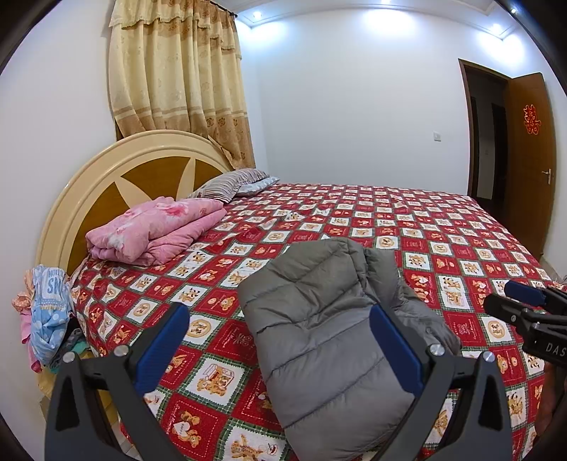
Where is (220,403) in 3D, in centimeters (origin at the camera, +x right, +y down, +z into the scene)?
(-7.7, 22.3, 23.2)

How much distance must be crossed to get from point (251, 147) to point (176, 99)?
35.96 inches

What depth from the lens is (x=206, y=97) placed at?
1.37 meters

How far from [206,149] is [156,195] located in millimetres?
554

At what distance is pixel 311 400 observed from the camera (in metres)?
0.18

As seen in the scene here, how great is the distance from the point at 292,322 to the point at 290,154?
7.706ft

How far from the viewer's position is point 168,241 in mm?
663

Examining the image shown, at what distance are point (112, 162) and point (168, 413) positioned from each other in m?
1.12

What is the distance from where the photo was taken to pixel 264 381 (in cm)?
22.3

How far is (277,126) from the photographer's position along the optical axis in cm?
225.5

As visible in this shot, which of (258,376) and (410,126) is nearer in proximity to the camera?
(258,376)

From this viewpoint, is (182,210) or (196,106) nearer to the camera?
(182,210)

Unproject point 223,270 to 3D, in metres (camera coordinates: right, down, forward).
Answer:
(-0.146, 0.078, 0.579)

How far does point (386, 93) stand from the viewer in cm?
163.7

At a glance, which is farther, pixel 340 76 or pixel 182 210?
pixel 340 76

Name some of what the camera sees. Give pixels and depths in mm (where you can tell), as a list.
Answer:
- red teddy-bear patterned cover [442,248]: 534 mm
- folded pink quilt [155,231]: 637 mm
- grey quilted puffer jacket [329,319]: 278 mm
- round headboard [106,184]: 810 mm
- brown door [528,159]

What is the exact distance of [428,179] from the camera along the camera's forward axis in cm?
181.4

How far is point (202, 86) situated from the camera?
4.277 feet
